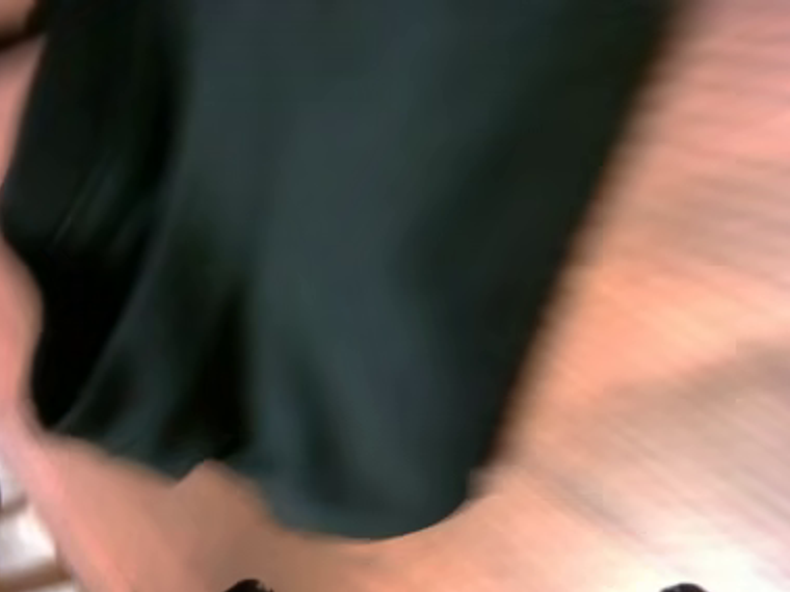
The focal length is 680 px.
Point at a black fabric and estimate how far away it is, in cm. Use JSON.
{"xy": [306, 169], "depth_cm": 15.5}
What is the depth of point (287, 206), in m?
0.161
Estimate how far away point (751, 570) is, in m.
0.177
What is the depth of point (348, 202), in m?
0.157
